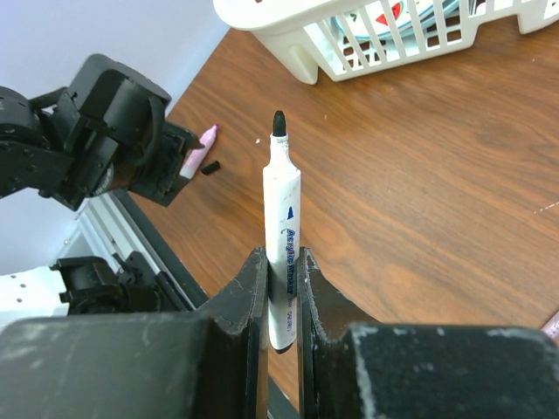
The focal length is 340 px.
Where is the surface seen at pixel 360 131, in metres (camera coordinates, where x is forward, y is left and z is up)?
(0.437, -0.094, 0.106)

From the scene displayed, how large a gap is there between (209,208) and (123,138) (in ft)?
0.762

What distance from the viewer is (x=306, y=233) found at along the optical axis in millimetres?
436

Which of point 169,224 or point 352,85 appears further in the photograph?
point 169,224

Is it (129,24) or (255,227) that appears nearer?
(255,227)

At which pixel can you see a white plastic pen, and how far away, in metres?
[283, 202], 0.117 metres

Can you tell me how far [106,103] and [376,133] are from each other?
0.977 ft

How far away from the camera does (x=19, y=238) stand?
623mm

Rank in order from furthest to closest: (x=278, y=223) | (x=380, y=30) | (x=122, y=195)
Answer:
(x=122, y=195), (x=380, y=30), (x=278, y=223)

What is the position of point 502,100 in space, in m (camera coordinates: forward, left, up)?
(0.365, -0.233, 0.123)

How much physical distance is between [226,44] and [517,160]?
503mm

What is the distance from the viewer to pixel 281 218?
0.120m

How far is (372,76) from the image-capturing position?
17.74 inches

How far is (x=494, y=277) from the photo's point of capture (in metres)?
0.326

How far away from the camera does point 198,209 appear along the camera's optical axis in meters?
0.534

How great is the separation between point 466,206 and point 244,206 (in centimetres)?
28.3

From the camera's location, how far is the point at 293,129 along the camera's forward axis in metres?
0.488

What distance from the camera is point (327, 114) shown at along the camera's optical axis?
1.533 ft
